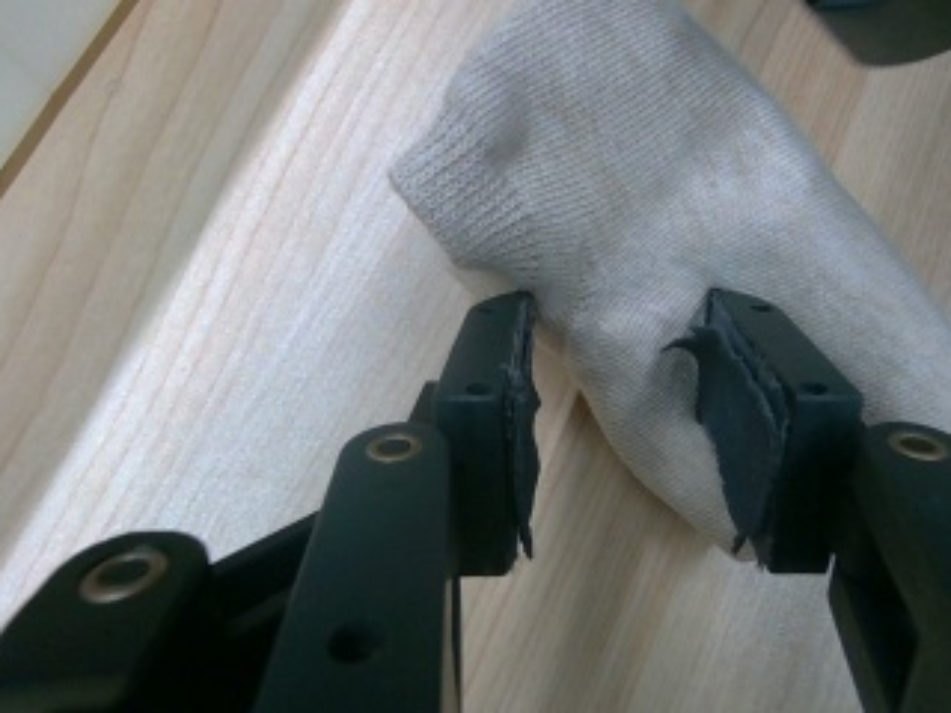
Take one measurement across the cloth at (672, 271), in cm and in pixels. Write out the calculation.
Actual size: about 4.9 cm
Endpoints: (566, 361), (814, 152)
Size in pixels = sqrt((814 - 566)^2 + (361 - 152)^2) = 324 px
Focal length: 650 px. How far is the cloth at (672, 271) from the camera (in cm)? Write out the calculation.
Distance = focal length * actual size / size in pixels = 650 * 4.9 / 324 = 9.8 cm
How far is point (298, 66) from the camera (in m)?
0.143
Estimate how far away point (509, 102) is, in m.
0.086
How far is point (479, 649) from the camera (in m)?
0.117
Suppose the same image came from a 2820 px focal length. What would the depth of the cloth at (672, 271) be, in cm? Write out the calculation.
Distance = focal length * actual size / size in pixels = 2820 * 4.9 / 324 = 42.6 cm
